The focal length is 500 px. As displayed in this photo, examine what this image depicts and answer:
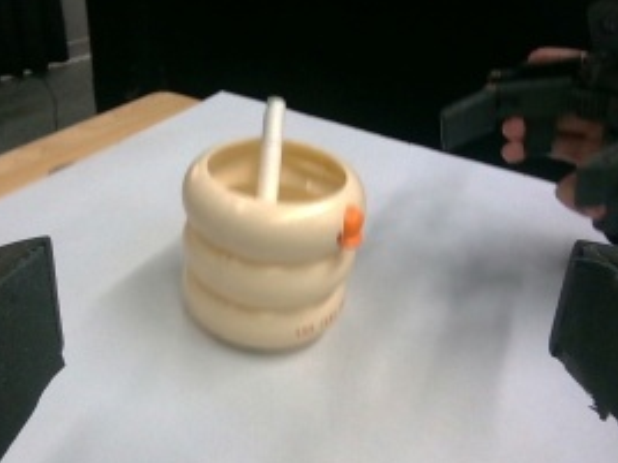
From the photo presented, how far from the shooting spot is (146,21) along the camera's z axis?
1380 mm

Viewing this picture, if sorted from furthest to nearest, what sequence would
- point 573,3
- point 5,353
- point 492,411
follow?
point 573,3 > point 492,411 > point 5,353

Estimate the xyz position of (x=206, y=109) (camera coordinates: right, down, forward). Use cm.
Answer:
(-12.4, -14.7, 59.4)

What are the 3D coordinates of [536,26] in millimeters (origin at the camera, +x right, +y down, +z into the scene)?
(446, -406, 1040)

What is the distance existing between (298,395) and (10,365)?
22.0cm

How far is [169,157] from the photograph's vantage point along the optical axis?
1.581 ft

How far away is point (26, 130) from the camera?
5.931 ft

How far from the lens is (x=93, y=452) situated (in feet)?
0.749

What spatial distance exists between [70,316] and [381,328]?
0.197 metres

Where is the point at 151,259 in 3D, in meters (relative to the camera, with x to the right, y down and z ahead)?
(-0.114, 0.020, 0.352)

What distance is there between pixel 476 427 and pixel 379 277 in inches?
4.96

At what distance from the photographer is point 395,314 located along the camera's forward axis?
0.344 m

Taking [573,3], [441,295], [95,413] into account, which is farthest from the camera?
[573,3]

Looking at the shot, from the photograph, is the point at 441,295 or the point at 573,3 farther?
the point at 573,3

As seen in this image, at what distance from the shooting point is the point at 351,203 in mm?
265

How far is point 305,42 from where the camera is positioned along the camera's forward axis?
4.195 ft

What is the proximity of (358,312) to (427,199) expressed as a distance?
0.602 ft

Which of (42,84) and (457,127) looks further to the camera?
(42,84)

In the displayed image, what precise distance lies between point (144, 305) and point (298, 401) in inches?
4.63

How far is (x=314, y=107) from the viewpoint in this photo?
1343mm

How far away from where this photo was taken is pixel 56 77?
2.287m

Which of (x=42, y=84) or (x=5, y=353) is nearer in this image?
(x=5, y=353)

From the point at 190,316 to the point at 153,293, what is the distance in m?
0.033
